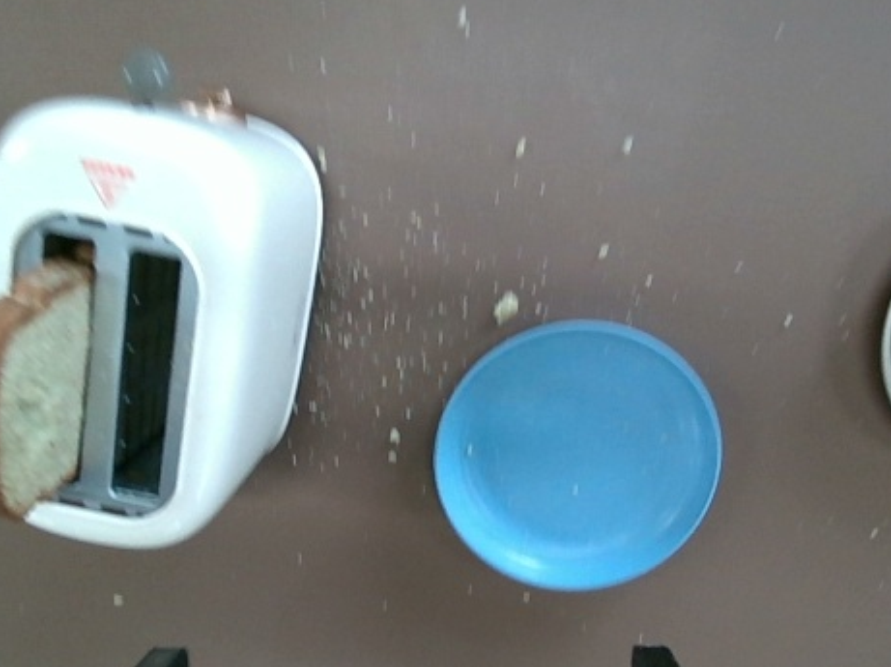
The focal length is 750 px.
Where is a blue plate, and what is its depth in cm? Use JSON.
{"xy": [576, 459], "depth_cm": 53.8}
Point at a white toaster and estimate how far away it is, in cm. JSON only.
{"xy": [194, 205], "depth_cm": 33.8}
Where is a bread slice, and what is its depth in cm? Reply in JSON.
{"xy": [18, 395], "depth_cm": 31.2}
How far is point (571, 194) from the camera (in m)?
0.491
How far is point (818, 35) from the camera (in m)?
0.461
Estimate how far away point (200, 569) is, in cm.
57.6
